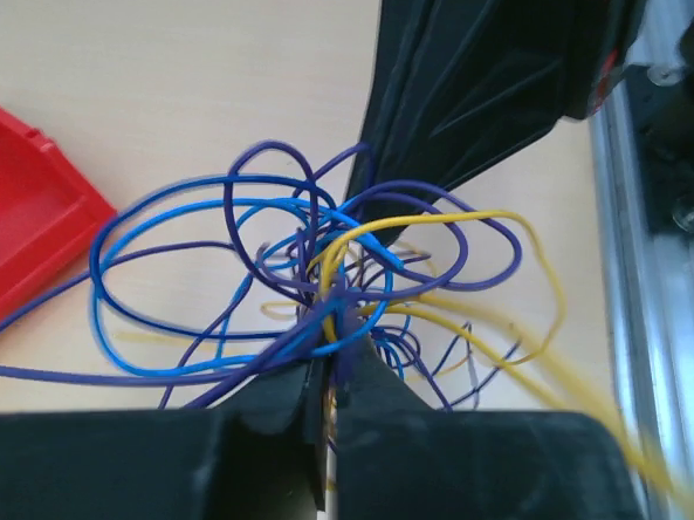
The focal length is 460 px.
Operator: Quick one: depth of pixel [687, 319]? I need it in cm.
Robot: 34.9
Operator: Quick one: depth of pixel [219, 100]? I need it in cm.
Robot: 44.3
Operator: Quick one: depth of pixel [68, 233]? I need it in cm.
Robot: 33.1
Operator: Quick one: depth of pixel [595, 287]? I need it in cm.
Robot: 36.1
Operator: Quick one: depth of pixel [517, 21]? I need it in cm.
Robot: 13.1
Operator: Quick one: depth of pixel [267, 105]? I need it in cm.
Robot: 44.1
